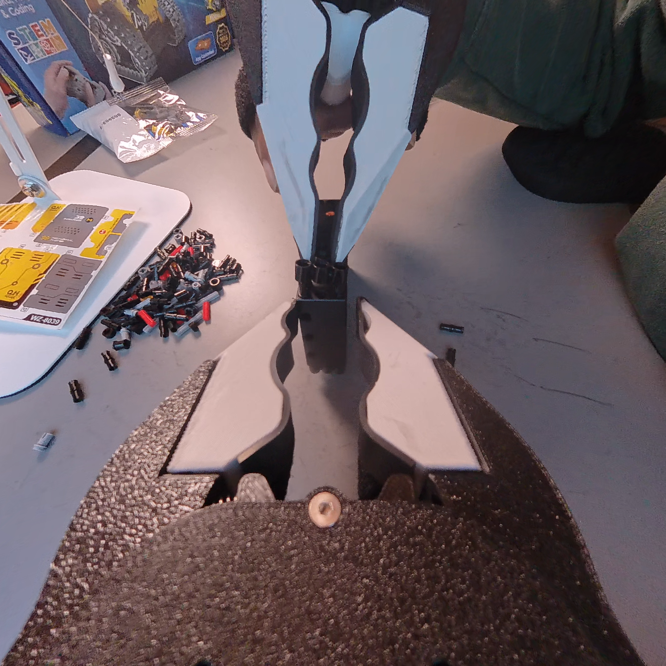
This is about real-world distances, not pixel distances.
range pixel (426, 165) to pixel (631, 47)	15.9 centimeters
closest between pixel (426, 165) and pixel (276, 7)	pixel (276, 7)
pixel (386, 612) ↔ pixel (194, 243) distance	27.6 centimeters
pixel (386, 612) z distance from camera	4.1 centimeters
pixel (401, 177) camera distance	29.9 centimeters
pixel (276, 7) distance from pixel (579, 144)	33.2 centimeters
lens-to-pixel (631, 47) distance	20.9 centimeters
